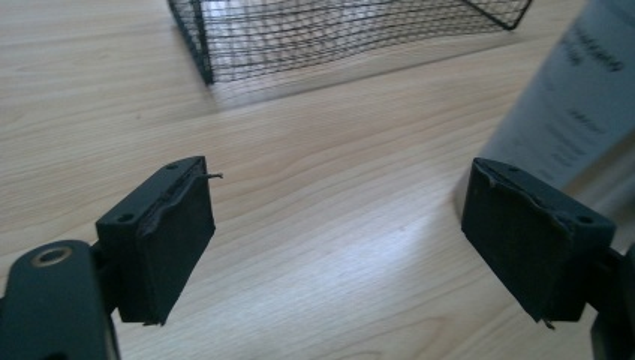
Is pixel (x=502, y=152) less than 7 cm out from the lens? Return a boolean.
False

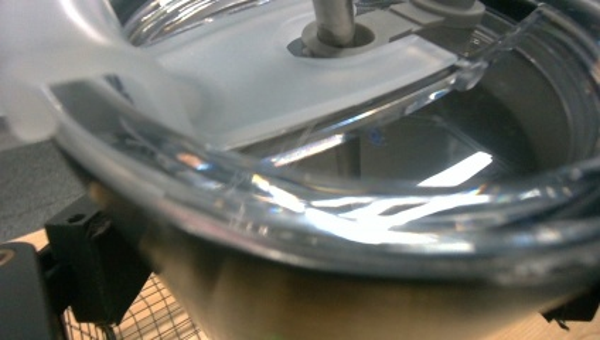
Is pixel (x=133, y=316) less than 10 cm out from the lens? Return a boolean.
False

